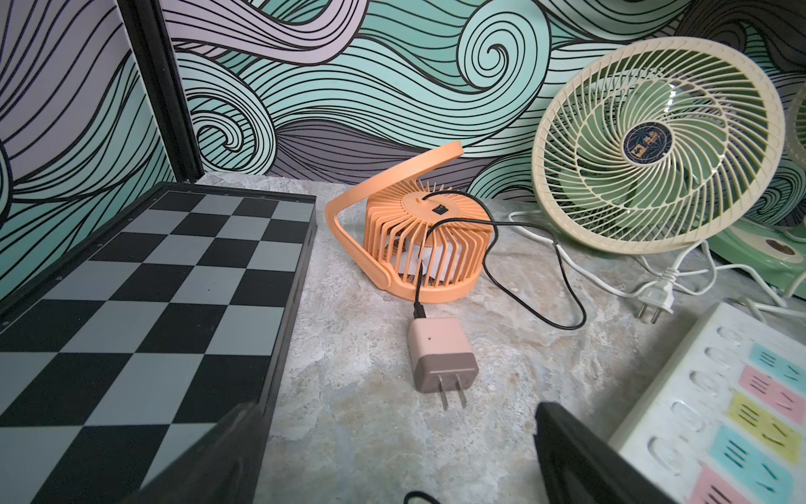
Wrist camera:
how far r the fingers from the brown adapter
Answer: 3.9 in
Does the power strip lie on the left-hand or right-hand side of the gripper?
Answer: right
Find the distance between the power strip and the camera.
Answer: 7.1 in
